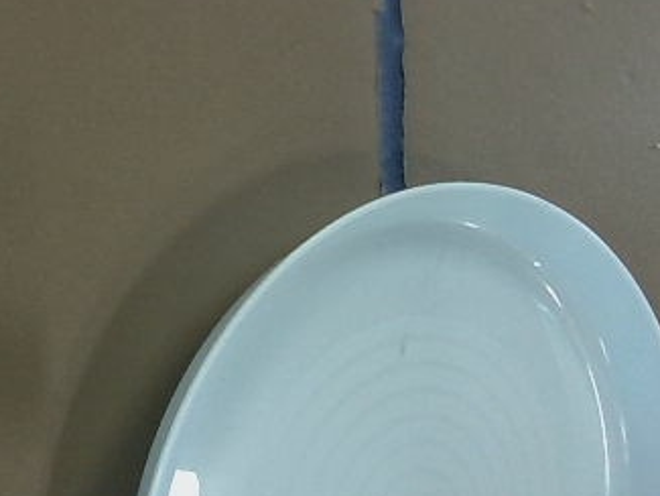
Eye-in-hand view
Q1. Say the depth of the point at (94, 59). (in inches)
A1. 8.1

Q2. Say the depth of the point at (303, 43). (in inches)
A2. 9.5

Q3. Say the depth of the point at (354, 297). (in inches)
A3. 9.7

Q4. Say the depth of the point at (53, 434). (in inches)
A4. 8.1

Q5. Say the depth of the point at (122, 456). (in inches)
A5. 8.5

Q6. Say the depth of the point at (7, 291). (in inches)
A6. 7.7

